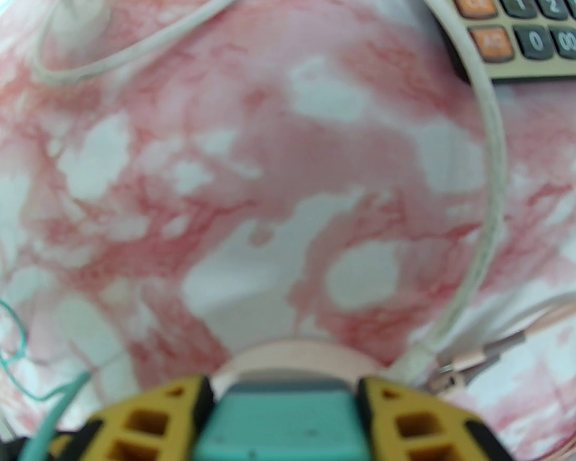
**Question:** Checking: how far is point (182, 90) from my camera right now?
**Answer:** Around 5.5 inches

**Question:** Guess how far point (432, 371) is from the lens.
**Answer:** Around 4.9 inches

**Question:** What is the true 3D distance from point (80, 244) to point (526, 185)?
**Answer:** Around 8.1 inches

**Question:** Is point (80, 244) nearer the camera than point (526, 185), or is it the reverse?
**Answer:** Point (526, 185)

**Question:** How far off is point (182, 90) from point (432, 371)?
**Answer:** Around 6.2 inches

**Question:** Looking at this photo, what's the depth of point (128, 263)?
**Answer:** Around 5.9 inches

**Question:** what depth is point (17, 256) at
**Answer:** Around 6.6 inches

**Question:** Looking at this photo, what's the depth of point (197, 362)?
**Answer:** Around 5.7 inches

